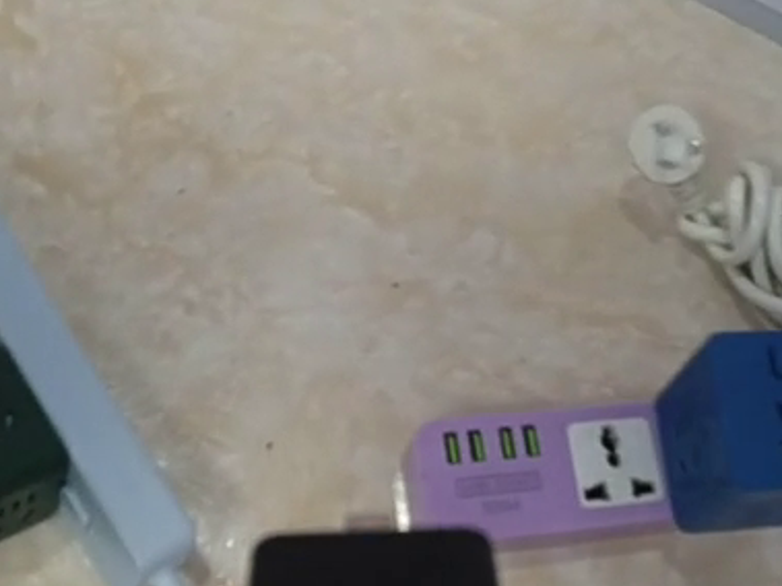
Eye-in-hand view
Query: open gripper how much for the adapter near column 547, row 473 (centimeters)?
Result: ~4.9 centimeters
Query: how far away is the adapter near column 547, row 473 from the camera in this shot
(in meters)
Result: ~0.396 meters
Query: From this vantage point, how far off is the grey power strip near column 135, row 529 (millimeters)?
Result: ~357 millimeters
